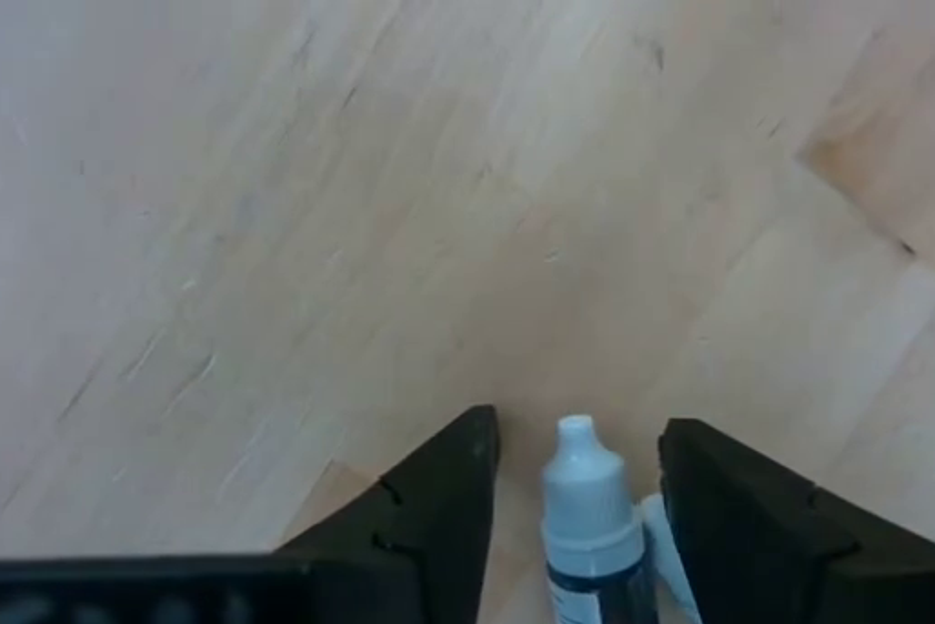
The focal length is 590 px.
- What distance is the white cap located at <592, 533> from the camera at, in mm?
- It's 99mm away.
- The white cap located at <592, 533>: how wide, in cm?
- Probably around 1.4cm.
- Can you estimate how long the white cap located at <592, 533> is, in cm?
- Estimated 2.7cm.
